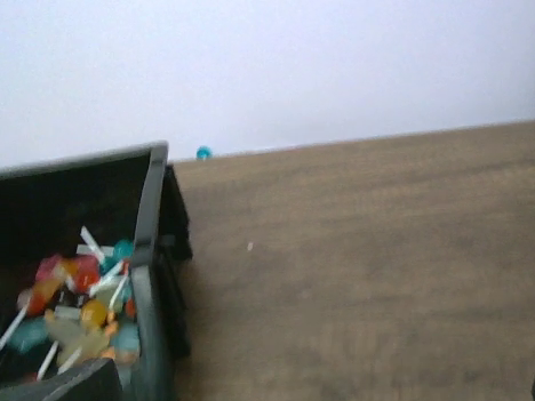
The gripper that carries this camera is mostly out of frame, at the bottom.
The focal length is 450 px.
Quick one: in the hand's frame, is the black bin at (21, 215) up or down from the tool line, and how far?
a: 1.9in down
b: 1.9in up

a

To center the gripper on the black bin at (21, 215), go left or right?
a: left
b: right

a

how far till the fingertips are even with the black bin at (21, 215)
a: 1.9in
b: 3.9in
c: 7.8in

c

